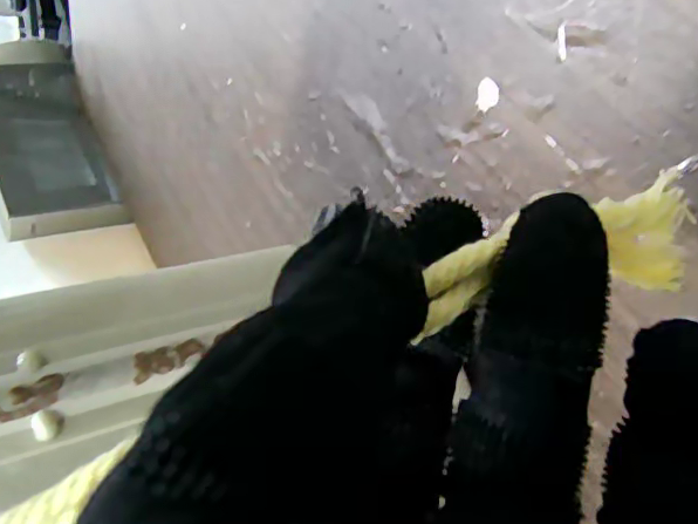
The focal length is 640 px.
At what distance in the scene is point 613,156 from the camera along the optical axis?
0.578 ft

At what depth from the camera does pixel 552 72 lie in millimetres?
191

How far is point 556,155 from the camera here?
0.195 m

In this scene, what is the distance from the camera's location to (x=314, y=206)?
35.4cm

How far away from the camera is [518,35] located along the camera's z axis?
7.88 inches

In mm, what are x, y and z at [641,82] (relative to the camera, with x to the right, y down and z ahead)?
(80, -49, 164)

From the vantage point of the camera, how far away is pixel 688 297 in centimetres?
16.4

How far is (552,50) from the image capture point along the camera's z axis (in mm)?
189

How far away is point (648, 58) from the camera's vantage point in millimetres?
160

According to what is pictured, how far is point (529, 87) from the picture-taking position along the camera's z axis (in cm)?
20.0
